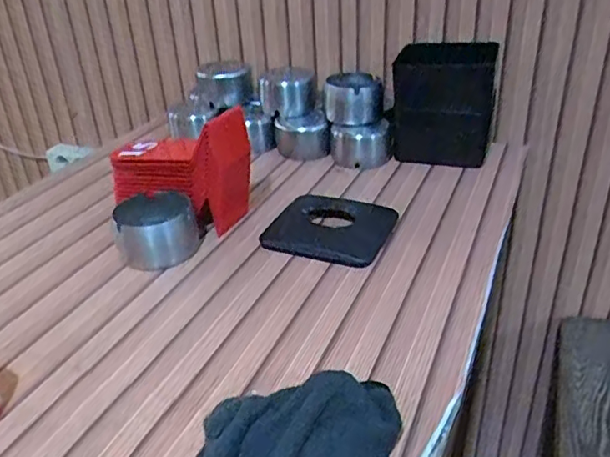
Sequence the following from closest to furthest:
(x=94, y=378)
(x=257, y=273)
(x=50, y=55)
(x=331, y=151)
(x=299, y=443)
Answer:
(x=299, y=443) → (x=94, y=378) → (x=257, y=273) → (x=331, y=151) → (x=50, y=55)

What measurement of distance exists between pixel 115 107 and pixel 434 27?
62.8cm

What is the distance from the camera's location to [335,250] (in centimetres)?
59.1

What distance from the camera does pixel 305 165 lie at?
2.684ft

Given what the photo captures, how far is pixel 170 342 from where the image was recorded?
1.601 ft

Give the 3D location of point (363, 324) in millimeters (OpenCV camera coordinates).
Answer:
(52, 86, 511)

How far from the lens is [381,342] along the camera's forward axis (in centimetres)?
49.0

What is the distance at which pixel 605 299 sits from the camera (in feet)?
3.434

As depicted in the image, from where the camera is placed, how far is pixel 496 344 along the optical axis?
42.84 inches

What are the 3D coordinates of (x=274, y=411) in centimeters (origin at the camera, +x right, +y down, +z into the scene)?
(-2.0, 11.8, 37.1)

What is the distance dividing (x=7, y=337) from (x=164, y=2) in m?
0.653

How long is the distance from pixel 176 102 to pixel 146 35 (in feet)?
0.402

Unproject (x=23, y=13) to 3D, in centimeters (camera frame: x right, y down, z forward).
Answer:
(-52.5, -40.2, 109.4)

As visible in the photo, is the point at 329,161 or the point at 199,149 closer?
the point at 199,149

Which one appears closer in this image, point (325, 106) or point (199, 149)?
point (199, 149)

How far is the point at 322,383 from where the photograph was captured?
38.3cm

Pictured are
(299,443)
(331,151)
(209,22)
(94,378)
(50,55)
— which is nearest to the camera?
(299,443)

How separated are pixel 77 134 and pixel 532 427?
1104 millimetres

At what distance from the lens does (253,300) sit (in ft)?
1.761

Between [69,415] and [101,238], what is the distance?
0.258m

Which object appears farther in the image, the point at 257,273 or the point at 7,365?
the point at 257,273

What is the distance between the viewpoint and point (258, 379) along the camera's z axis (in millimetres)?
454

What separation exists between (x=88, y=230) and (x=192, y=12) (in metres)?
0.461
